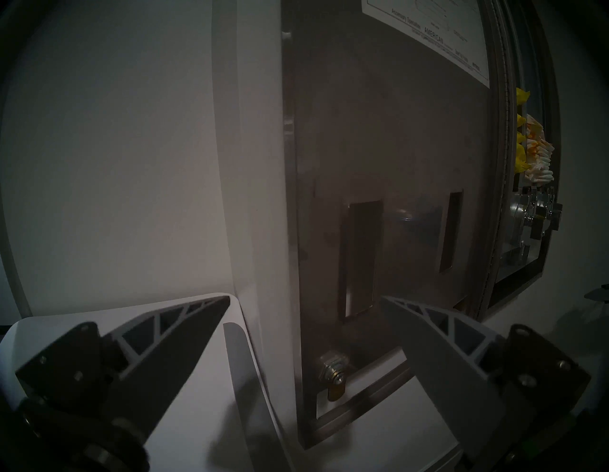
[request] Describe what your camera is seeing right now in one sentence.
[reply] Two dark gripper fingers are spread in front of a metal cabinet-like unit with rectangular slots and a printed label, next to pale walls and a white object at the lower left.
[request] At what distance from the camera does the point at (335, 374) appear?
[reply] ~16.8 centimetres.
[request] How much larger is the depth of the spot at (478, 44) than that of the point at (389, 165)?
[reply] ~3.8 centimetres.
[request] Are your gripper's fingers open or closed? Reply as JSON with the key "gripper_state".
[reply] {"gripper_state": "open"}
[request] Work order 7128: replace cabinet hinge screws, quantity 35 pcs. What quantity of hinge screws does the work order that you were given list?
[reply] 35 pcs
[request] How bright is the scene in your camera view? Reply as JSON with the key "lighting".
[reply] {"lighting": "dim"}
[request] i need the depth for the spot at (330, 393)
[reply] ~16.9 centimetres.
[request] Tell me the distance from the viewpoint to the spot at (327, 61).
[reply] ~11.2 centimetres.
